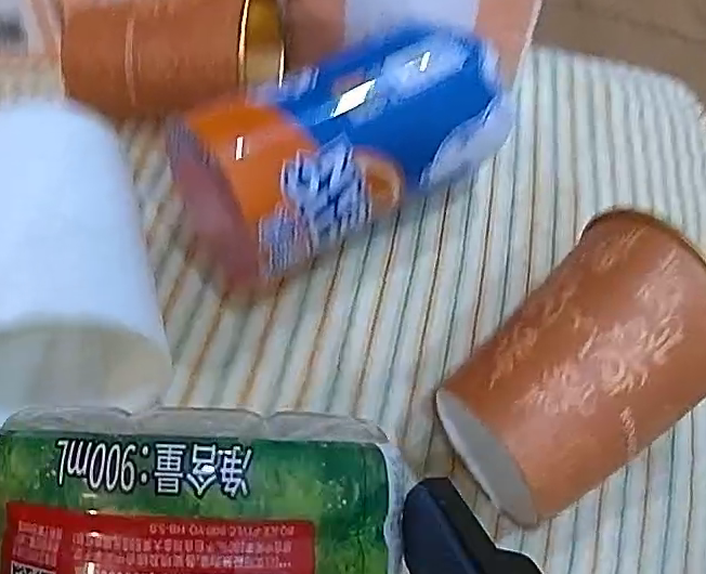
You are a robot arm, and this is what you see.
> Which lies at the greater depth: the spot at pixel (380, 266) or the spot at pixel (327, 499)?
spot at pixel (380, 266)
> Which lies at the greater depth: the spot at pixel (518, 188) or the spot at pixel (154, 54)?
spot at pixel (518, 188)
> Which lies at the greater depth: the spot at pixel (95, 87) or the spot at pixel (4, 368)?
spot at pixel (95, 87)
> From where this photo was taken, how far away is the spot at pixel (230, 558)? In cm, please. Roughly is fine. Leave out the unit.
9
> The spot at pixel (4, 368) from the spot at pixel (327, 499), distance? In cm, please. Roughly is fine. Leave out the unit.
11
